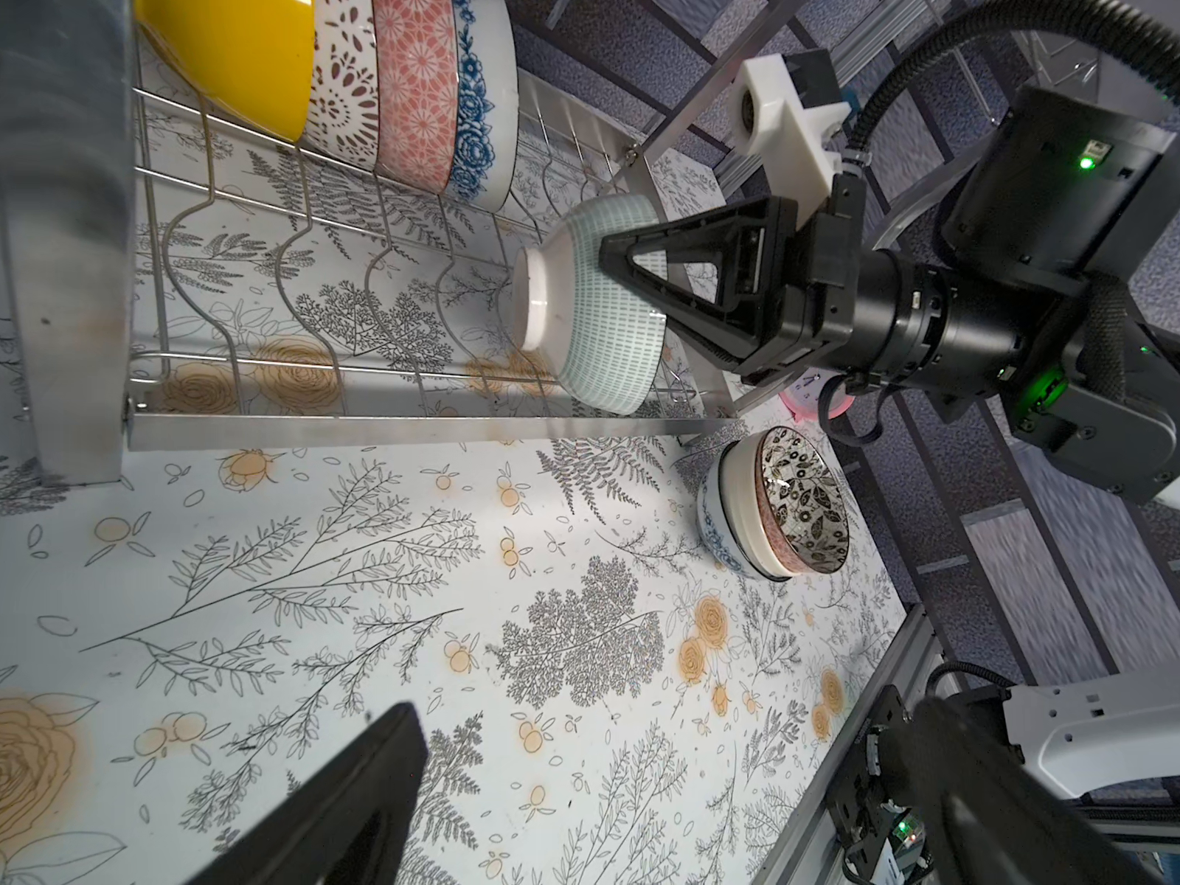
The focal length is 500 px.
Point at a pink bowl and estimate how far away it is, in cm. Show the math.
Pixel: (410, 115)
Endpoints: (381, 97), (456, 94)
Apparent size = sqrt((456 - 381)^2 + (97 - 94)^2) = 75 px
True size ≈ 3.6 cm
Distance from the camera = focal length * true size / apparent size = 500 * 3.6 / 75 = 24.0 cm
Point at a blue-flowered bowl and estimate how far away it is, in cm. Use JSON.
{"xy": [720, 539], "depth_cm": 39.5}
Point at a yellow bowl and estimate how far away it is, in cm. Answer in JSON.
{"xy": [237, 47], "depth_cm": 20.9}
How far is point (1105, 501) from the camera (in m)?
0.611
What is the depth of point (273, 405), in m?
0.248
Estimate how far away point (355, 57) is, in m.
0.227
